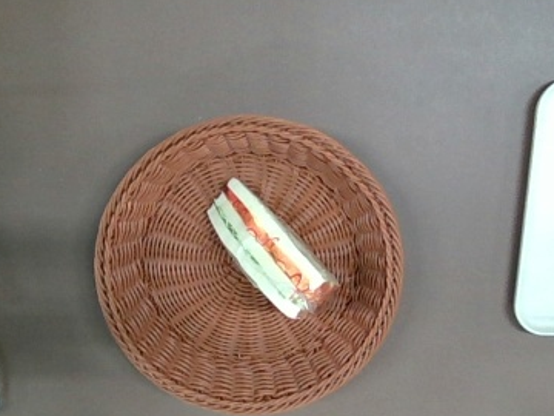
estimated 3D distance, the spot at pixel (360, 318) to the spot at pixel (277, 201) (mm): 145
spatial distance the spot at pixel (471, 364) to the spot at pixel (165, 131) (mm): 410
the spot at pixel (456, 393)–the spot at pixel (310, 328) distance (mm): 183
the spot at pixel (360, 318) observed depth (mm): 602
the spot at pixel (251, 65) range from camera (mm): 595
